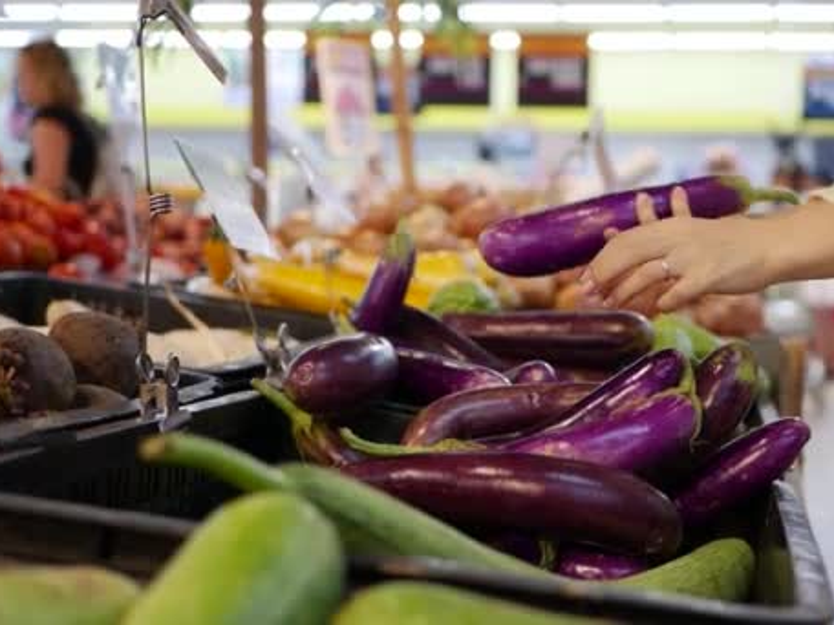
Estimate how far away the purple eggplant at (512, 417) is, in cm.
144.5
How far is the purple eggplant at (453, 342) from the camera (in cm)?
184.8
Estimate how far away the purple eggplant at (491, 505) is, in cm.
115.8
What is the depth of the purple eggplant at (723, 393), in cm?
142.2
